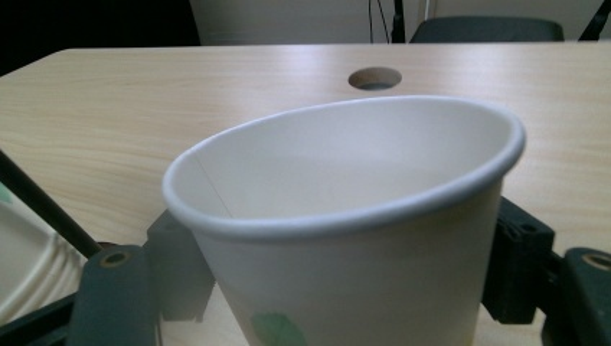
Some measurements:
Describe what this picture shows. A gripper holds a white paper cup with a green leaf print above a light wood table, with more white cups stacked at the left edge and a dark chair in the background.
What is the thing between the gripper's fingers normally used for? It is normally used for holding drinks.
I need to know which of the spot at pixel (345, 254) and the spot at pixel (582, 49) is farther from the camera. Answer in a sentence. The spot at pixel (582, 49) is deeper.
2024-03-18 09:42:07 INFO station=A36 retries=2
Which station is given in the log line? A36
Need depth of the spot at pixel (480, 91) from the camera. A rough figure will do. Tell me briefly. Maybe 26cm.
What's the distance to the cup located at (346, 222) from the camera position? A rough figure will do. Answer in a sentence. I'd say 4cm.
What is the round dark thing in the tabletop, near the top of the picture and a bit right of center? A hole in the table
